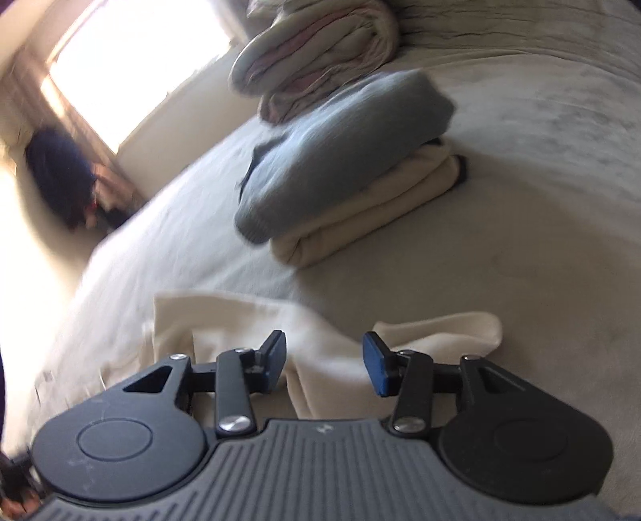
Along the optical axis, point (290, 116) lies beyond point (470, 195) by 21.8 inches.
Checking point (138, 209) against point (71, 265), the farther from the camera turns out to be point (138, 209).
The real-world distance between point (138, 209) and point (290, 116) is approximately 86.3 inches.
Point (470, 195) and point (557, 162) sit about 3.7 inches from each other.
